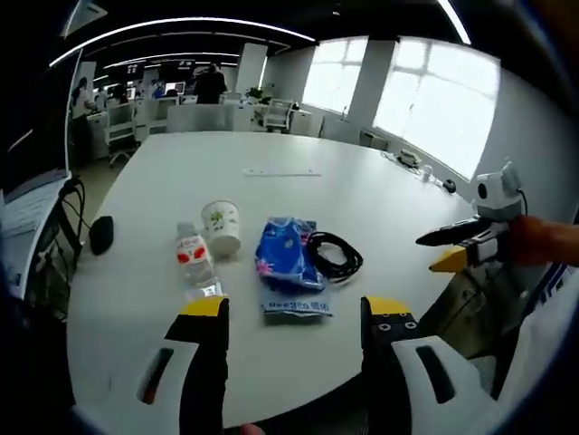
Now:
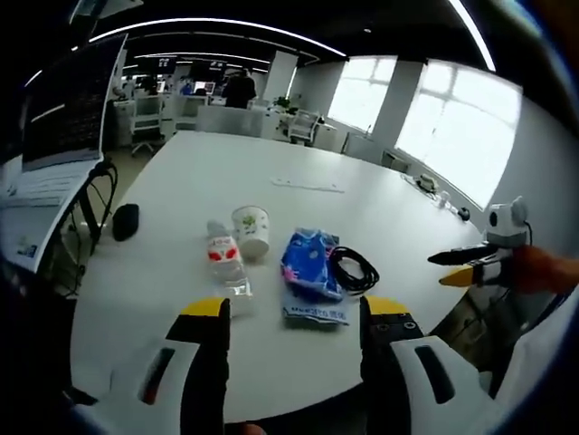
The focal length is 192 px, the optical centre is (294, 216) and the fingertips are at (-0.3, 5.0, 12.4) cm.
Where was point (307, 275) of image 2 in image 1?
[282, 267]
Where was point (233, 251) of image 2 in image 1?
[201, 250]
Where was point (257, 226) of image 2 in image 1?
[224, 221]
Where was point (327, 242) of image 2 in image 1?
[302, 229]
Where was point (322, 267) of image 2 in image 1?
[298, 257]
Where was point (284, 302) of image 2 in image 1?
[261, 298]
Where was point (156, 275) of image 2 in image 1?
[133, 285]
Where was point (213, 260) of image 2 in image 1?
[181, 262]
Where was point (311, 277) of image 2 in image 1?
[287, 269]
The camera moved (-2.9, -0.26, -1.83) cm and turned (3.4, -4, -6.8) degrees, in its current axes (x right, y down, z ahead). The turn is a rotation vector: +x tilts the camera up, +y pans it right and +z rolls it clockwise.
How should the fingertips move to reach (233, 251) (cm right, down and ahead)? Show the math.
Same point in image 1: (201, 250)
Lens distortion: too large to triangulate
Depth ≈ 26.6 cm
Right of the camera ≈ -9.0 cm
Down from the camera ≈ 5.1 cm
Offset = (right, down, depth) − fingertips = (-9.0, 5.1, 26.6) − (-0.3, 5.0, 12.4) = (-8.7, 0.1, 14.2) cm
Would closing now pinch that exact spot? no
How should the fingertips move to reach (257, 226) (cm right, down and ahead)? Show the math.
Same point in image 1: (224, 221)
Lens distortion: too large to triangulate
Depth ≈ 32.4 cm
Right of the camera ≈ -6.4 cm
Down from the camera ≈ 1.7 cm
Offset = (right, down, depth) − fingertips = (-6.4, 1.7, 32.4) − (-0.3, 5.0, 12.4) = (-6.1, -3.3, 20.0) cm
Would closing now pinch that exact spot? no
